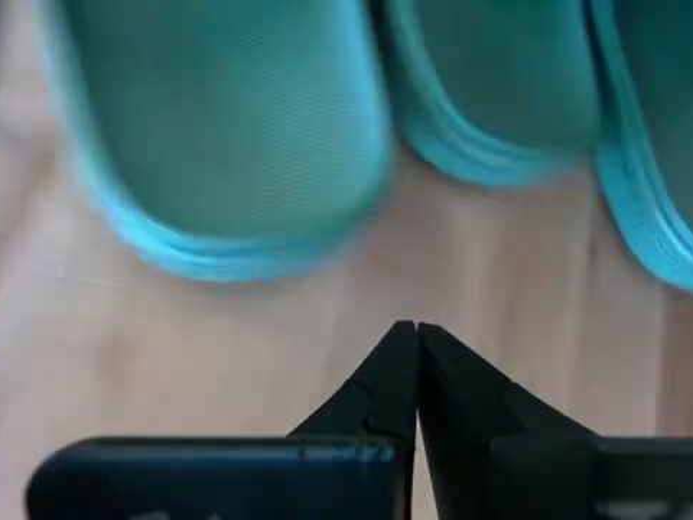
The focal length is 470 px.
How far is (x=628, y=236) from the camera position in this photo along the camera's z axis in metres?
0.18

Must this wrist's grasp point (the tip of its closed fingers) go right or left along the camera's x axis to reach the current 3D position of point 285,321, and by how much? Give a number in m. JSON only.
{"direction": "left", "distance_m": 0.037}

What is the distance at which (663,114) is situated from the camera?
17.8 cm

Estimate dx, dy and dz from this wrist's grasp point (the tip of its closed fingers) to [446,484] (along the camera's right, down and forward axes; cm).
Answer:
(-0.1, 1.8, -3.1)

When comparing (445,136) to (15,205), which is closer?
(15,205)

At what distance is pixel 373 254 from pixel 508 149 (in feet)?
0.19

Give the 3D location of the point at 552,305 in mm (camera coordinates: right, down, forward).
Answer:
(79, 17, 173)

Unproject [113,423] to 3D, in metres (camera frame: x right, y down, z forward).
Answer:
(-0.060, 0.042, 0.125)

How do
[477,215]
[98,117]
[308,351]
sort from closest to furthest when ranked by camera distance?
[98,117] → [308,351] → [477,215]

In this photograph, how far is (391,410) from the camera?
2.52 inches

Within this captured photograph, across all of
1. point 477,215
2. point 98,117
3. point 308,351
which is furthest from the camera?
point 477,215

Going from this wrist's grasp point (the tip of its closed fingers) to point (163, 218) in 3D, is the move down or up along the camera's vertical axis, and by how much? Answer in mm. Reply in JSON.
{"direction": "up", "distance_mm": 30}

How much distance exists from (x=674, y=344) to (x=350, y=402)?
185 mm

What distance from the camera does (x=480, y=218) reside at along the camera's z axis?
0.565ft

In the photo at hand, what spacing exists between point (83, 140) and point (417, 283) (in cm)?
10.3

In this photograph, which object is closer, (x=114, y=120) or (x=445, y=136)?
(x=114, y=120)

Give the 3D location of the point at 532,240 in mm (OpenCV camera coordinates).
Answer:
(72, -8, 177)

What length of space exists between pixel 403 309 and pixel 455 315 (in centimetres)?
2.0

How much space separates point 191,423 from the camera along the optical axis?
13.0 centimetres

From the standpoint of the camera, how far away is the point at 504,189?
179 millimetres

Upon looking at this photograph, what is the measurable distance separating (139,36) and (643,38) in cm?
19.3

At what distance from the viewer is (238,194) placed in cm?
12.0

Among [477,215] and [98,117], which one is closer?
[98,117]

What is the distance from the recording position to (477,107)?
5.96 inches

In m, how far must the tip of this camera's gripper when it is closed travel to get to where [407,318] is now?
0.05

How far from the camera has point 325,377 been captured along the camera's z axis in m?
0.14

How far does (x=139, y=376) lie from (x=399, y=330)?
2.94 inches
